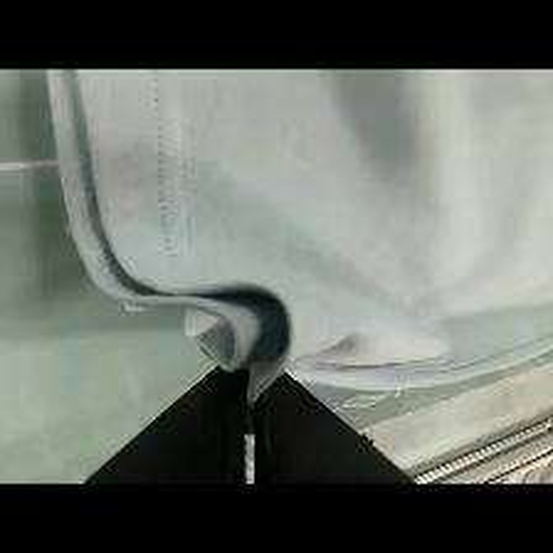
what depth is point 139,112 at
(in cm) 12.0 centimetres from the camera.
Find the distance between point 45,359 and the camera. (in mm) 153 millimetres.
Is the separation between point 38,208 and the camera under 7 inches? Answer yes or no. yes
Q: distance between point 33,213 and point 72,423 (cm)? Close to 7.1 centimetres.
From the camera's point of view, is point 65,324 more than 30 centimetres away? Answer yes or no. no
